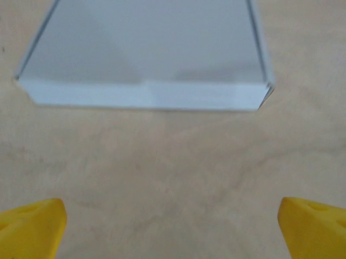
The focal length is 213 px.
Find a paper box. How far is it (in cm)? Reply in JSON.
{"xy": [146, 54], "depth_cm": 17.5}
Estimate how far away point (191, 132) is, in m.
0.175
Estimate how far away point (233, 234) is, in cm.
13.9
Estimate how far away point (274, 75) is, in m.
0.205
